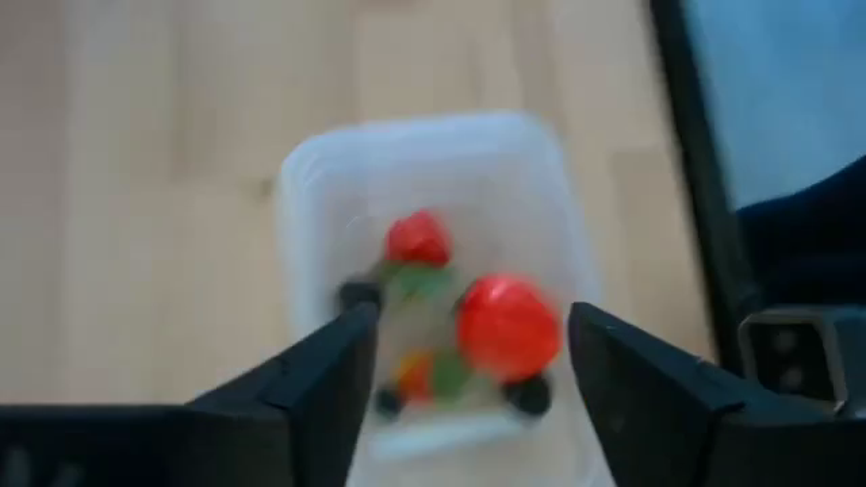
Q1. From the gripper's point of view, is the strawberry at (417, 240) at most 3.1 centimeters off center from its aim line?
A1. yes

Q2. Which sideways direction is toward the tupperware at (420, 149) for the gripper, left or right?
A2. left

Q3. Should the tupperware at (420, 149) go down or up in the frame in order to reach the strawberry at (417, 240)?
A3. down

